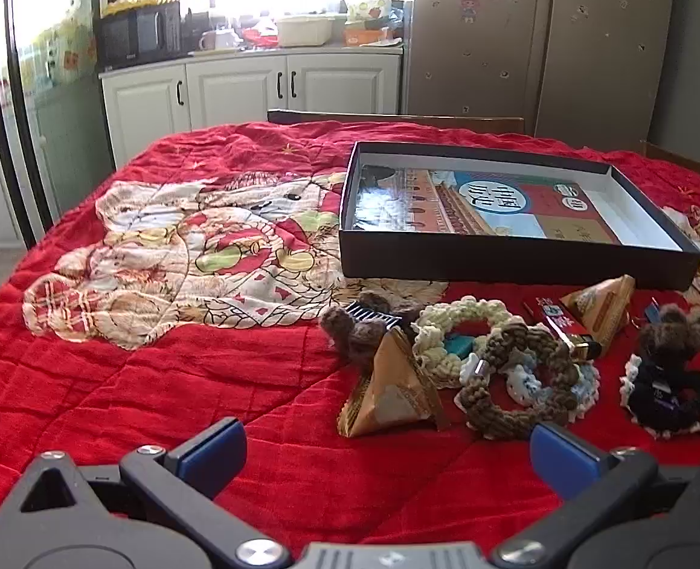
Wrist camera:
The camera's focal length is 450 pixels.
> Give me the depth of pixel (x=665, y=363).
0.246 m
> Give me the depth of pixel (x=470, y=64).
1.313 m
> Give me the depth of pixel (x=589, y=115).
1.348 m
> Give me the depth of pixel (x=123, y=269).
0.365 m
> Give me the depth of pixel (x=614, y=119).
1.341 m
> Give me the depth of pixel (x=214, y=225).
0.419 m
